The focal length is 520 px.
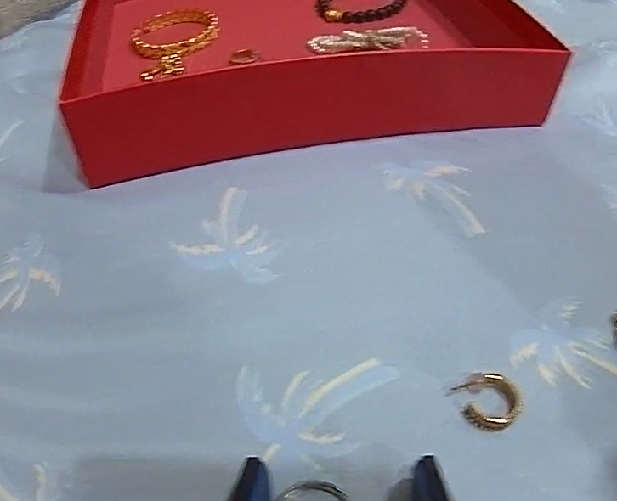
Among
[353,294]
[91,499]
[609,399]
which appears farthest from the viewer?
[353,294]

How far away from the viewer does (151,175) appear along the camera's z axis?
0.231 m

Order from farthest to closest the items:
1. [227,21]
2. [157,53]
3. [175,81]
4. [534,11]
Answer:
[534,11] > [227,21] > [157,53] > [175,81]

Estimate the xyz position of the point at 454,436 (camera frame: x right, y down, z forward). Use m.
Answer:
(0.040, 0.050, 0.131)

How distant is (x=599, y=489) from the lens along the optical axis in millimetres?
116

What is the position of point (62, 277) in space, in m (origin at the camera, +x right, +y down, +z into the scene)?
(-0.092, 0.007, 0.181)

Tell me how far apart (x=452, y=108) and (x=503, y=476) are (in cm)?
17.9

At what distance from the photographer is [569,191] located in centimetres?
22.2

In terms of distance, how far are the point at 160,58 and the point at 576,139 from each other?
0.249m

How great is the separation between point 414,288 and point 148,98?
0.423 feet

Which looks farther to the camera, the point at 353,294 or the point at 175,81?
the point at 175,81

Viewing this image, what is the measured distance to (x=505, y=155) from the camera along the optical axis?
24.0 cm

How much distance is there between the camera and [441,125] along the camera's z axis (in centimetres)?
25.0

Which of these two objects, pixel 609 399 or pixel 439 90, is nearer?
pixel 609 399

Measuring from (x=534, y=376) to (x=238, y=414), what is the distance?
8.9cm

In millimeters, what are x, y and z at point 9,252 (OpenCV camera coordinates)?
(-125, -4, 194)

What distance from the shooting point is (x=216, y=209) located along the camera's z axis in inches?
8.23

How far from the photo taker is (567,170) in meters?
0.236

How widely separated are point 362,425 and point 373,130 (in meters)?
0.152

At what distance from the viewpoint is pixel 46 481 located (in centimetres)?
12.0

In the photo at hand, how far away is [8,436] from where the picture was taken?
0.429 ft

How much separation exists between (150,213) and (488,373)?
144mm

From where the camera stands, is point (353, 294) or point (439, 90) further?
point (439, 90)
